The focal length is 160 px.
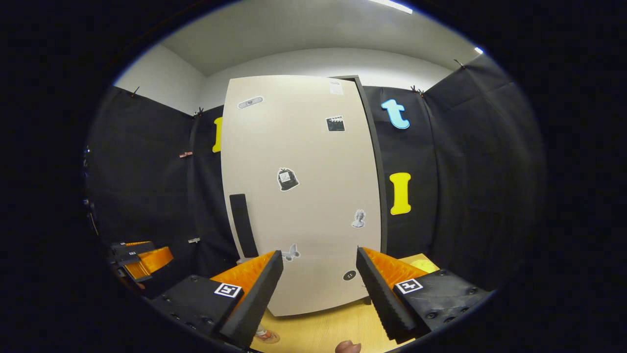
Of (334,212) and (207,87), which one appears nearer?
(334,212)

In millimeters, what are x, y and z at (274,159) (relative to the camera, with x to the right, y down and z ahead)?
(-80, -48, 302)

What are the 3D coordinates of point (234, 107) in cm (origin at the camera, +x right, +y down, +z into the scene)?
(-17.4, -18.0, 27.4)

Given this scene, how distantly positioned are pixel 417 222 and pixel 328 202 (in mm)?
929

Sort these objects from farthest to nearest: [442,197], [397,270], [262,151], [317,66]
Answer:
1. [317,66]
2. [442,197]
3. [262,151]
4. [397,270]

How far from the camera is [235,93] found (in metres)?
0.273

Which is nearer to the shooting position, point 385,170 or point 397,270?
point 397,270

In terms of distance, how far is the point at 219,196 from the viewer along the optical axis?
799mm

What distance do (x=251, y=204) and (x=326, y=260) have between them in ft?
0.742

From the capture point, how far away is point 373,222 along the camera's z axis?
36.1cm

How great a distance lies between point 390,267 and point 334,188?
0.252 metres

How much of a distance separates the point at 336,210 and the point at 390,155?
0.734 metres

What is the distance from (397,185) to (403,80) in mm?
978

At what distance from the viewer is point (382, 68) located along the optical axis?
88.5cm

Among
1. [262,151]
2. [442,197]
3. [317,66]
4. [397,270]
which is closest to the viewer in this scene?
[397,270]

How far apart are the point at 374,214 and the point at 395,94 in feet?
3.353

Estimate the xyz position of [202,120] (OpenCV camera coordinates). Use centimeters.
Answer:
(-76.6, -46.3, 79.3)

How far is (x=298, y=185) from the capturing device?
1.033 ft

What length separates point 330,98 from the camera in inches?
13.34

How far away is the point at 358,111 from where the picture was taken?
1.170 ft

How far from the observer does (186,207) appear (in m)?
0.720

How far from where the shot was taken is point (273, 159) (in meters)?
0.301
